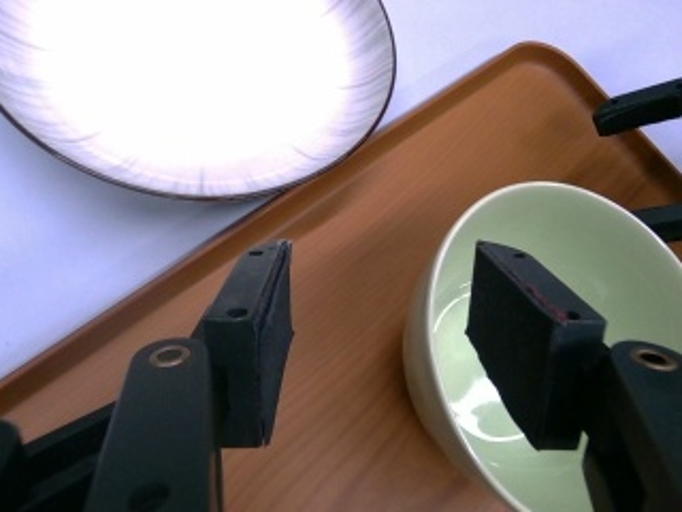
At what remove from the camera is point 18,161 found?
0.619ft

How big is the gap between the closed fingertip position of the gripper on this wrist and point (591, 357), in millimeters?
50

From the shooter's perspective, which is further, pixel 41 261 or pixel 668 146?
pixel 668 146

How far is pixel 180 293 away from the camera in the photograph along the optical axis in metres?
0.19

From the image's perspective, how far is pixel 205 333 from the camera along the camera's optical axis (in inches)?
2.87

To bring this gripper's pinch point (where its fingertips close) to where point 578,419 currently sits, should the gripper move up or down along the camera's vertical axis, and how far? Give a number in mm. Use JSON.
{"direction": "down", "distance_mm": 21}

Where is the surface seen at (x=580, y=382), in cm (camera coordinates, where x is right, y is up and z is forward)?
(3.9, -2.1, 7.5)

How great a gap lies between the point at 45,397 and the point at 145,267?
5.9cm

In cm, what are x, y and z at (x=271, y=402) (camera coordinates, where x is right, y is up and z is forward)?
(-1.3, -2.7, 8.6)

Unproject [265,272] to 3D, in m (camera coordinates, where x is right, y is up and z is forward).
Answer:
(-0.015, -0.003, 0.090)

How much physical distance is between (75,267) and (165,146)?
2.49 inches

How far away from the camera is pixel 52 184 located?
18.9 centimetres

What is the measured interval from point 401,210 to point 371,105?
5.2 centimetres

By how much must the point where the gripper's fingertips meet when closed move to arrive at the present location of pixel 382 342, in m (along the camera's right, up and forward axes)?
(0.009, -0.032, 0.092)

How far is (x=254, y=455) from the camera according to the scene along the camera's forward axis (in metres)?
0.17

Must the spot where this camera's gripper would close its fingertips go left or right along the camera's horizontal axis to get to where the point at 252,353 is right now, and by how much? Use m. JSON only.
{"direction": "left", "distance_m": 0.023}

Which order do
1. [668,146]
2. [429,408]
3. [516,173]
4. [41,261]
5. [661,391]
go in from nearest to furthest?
[661,391] → [429,408] → [41,261] → [516,173] → [668,146]

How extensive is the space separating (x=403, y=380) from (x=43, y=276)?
15.3 cm

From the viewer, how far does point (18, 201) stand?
0.602ft

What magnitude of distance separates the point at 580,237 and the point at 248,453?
16.1 centimetres

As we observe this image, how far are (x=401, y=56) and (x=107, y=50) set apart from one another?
0.16 m

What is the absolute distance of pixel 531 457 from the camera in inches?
7.68

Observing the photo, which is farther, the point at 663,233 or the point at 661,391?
the point at 663,233

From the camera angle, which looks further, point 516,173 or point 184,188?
point 516,173

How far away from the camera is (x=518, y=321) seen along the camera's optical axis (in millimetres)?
84

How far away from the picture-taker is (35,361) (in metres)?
0.16

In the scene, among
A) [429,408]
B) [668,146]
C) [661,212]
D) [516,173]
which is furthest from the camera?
[668,146]
